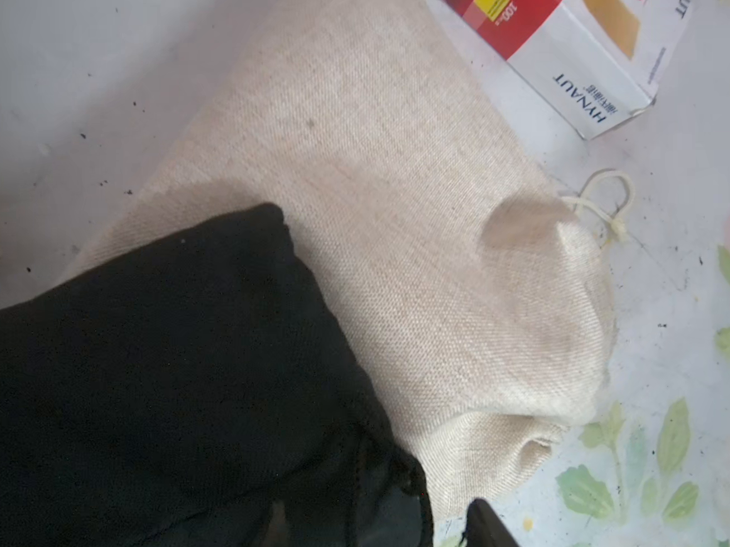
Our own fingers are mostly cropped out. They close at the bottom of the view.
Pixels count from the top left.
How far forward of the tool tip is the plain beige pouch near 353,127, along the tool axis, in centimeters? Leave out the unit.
8.8
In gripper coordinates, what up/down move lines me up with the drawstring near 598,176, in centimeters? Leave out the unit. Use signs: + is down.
-5.0
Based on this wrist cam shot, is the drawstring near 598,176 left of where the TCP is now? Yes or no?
no
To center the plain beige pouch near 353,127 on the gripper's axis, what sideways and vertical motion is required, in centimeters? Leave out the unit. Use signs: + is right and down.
-1.0, -8.3
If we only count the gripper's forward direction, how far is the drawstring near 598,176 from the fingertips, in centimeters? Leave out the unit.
20.6
